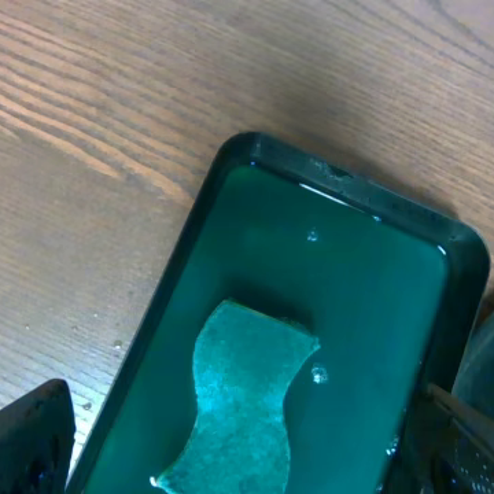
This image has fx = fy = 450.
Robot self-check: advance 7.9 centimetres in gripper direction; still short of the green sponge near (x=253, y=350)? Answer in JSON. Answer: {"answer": true}
